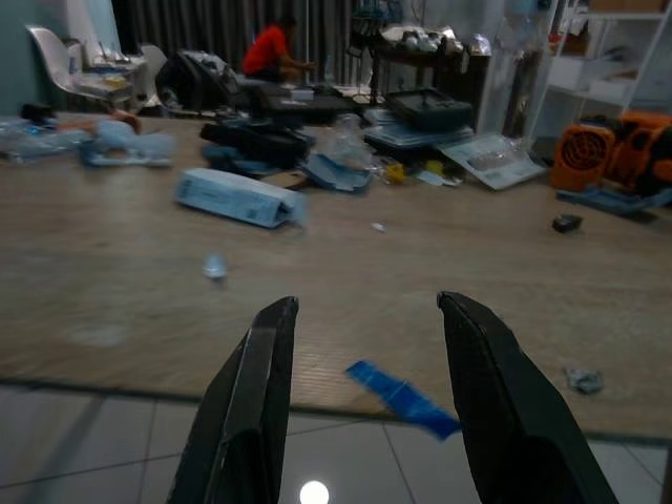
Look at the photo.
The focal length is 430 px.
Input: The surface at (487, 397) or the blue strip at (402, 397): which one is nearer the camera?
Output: The surface at (487, 397) is closer.
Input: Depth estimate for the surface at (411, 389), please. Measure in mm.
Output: 259 millimetres from the camera.
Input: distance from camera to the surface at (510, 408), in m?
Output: That's 0.070 metres.
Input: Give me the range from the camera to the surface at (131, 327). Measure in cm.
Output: Its depth is about 29.2 centimetres.
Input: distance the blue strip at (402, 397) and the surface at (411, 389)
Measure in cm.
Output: Roughly 1.0 centimetres in a straight line.
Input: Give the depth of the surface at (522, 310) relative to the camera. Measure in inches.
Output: Estimated at 13.5 inches.
